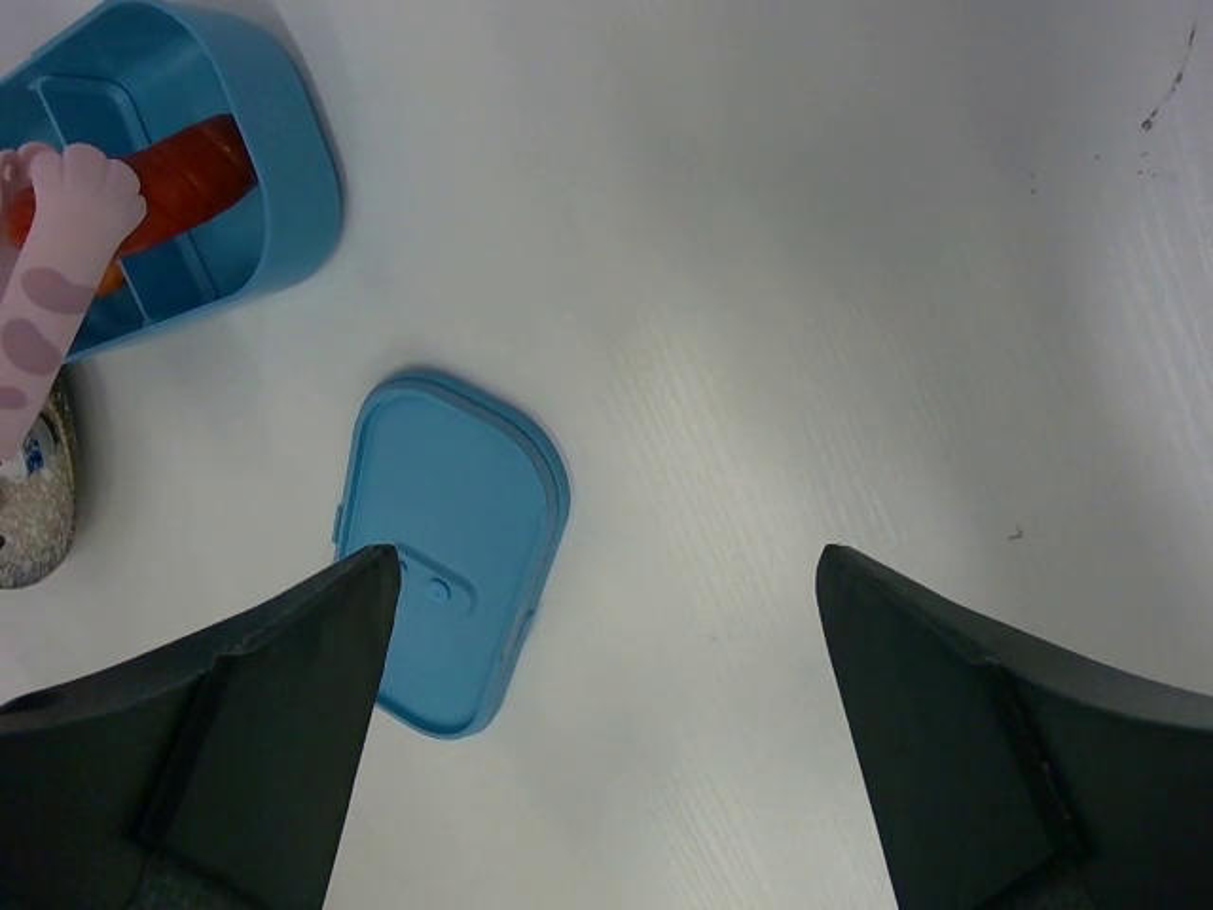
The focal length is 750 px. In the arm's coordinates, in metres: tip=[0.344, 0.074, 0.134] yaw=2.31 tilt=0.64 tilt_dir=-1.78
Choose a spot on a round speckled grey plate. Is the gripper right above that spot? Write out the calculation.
Round speckled grey plate: at (35, 503)
Spot straight below the gripper: (751, 401)
Gap right in the picture ≈ -0.422 m
Gap up in the picture ≈ -0.104 m
Picture right, in the arm's axes = (cos(yaw), sin(yaw)) = (cos(2.31), sin(2.31)) = (-0.674, 0.739)
Picture up, in the arm's axes = (-sin(yaw), cos(yaw)) = (-0.739, -0.674)
Move = gap right × picture right + gap up × picture up = -0.422 × (-0.674, 0.739) + (-0.104) × (-0.739, -0.674) = (0.361, -0.242) m
New position = tip + move = (0.344, 0.074) + (0.361, -0.242) = (0.705, -0.168) m
Length of the move = √(0.361² + (-0.242)²) = 0.435 m
Lined up (within 0.02 m)? 0.435 ≥ 0.02, so no
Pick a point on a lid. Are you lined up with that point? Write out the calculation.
Lid: at (457, 482)
Spot straight below the gripper: (751, 401)
Gap right in the picture ≈ -0.119 m
Gap up in the picture ≈ -0.046 m
Picture right, in the arm's axes = (cos(yaw), sin(yaw)) = (cos(2.31), sin(2.31)) = (-0.674, 0.739)
Picture up, in the arm's axes = (-sin(yaw), cos(yaw)) = (-0.739, -0.674)
Move = gap right × picture right + gap up × picture up = -0.119 × (-0.674, 0.739) + (-0.046) × (-0.739, -0.674) = (0.114, -0.057) m
New position = tip + move = (0.344, 0.074) + (0.114, -0.057) = (0.458, 0.017) m
Length of the move = √(0.114² + (-0.057)²) = 0.127 m
Lined up (within 0.02 m)? 0.127 ≥ 0.02, so no
